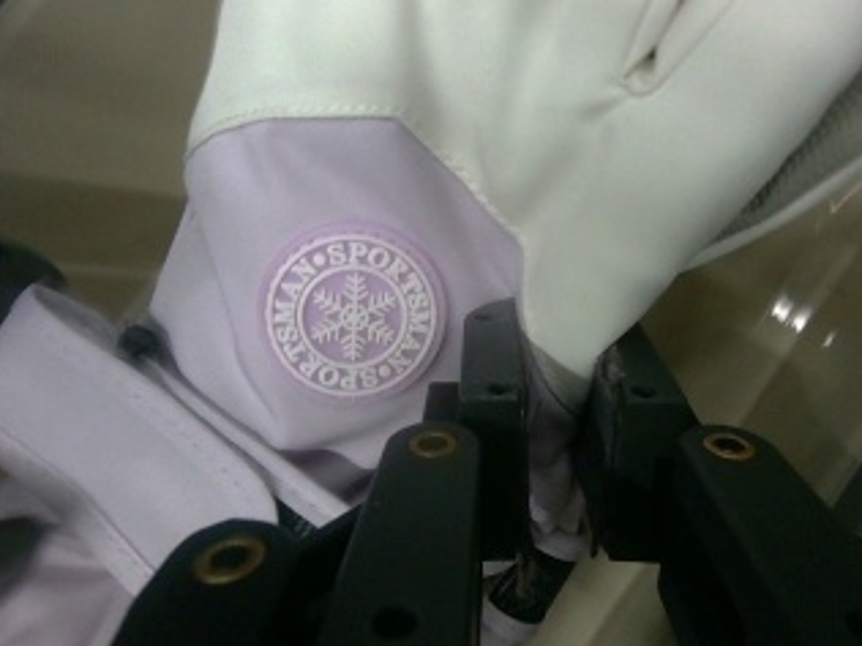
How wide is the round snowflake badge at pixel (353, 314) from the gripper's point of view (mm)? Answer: 23 millimeters
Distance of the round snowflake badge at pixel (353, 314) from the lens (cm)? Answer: 8.1 centimeters
